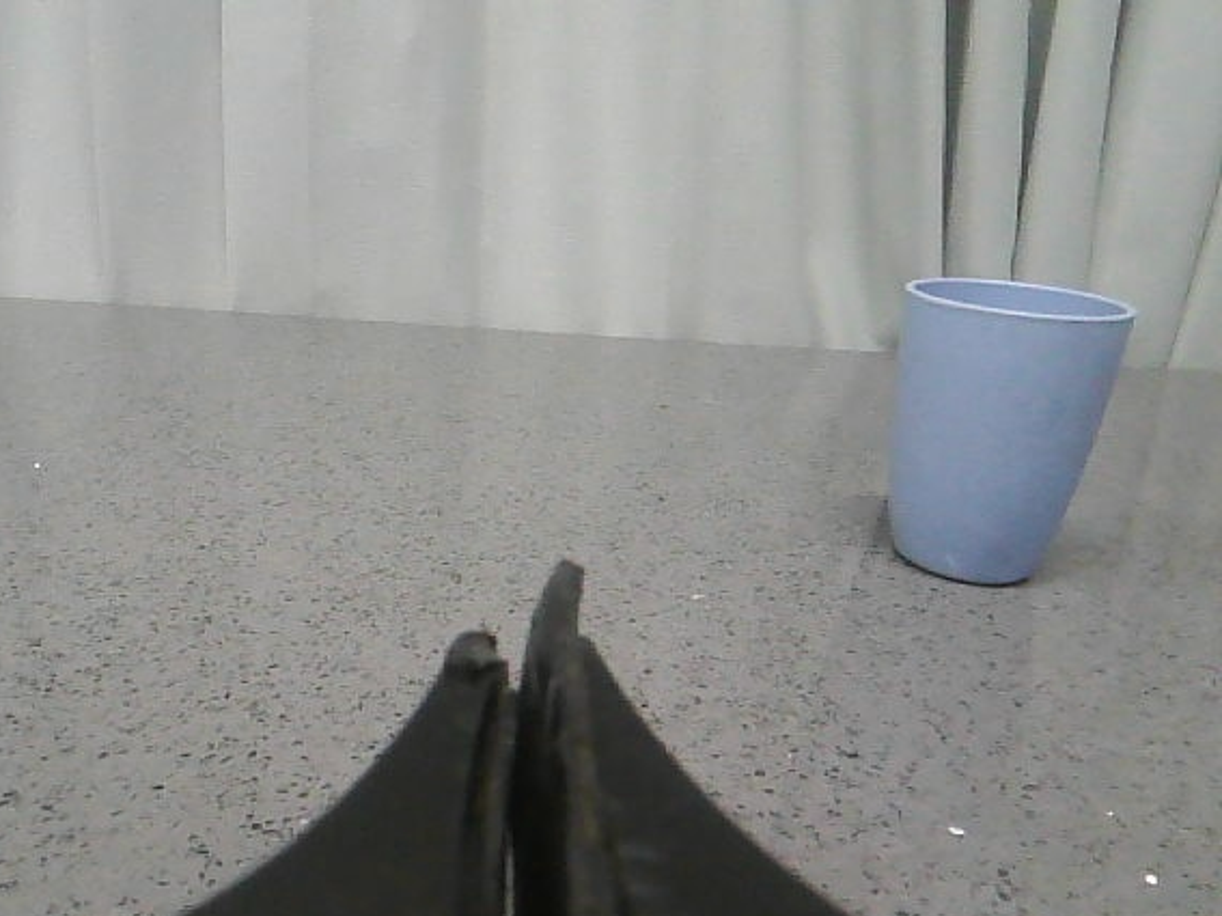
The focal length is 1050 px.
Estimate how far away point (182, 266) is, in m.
0.768
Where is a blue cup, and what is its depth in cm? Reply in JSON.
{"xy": [1005, 423], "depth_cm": 37.3}
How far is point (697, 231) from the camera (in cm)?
76.2
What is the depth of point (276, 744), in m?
0.280
